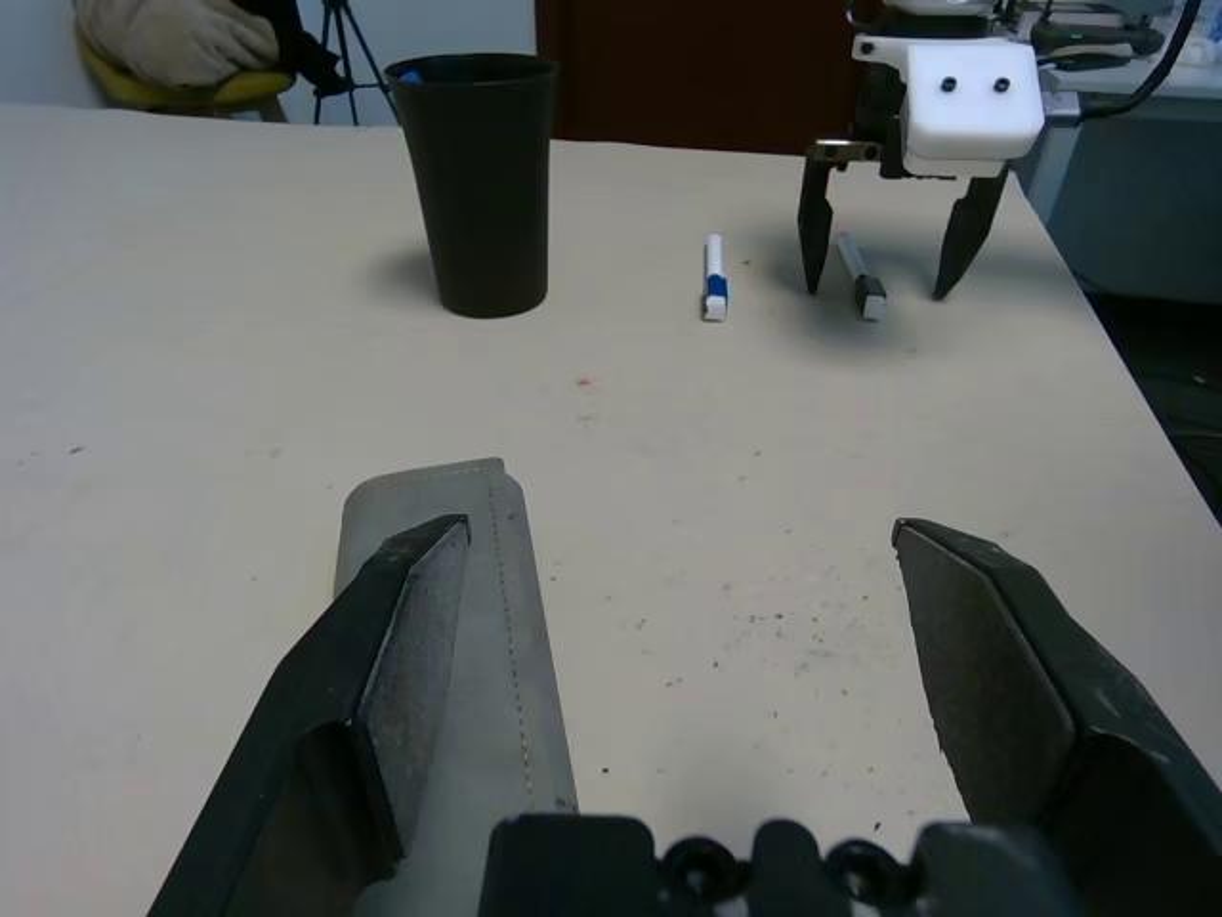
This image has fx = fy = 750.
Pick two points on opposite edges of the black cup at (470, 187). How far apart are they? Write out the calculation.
Real span ≈ 13.3 cm
Opposite edges: (470, 54), (470, 316)
Span in pixels = 316 - 54 = 262 px
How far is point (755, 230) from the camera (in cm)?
49.8
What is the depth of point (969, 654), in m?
0.10
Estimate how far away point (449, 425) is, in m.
0.31
